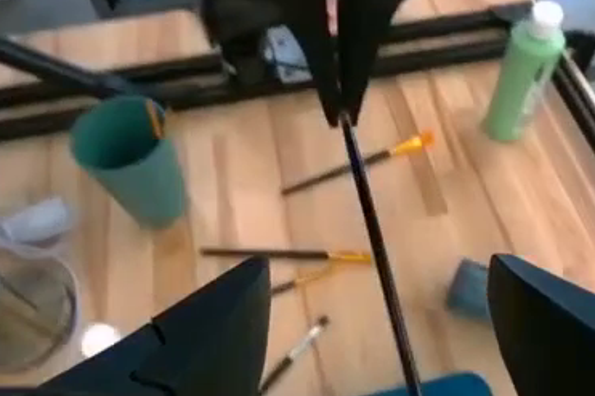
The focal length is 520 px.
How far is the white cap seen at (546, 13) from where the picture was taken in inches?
About 18.6 inches.
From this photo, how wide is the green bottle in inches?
About 1.8 inches.
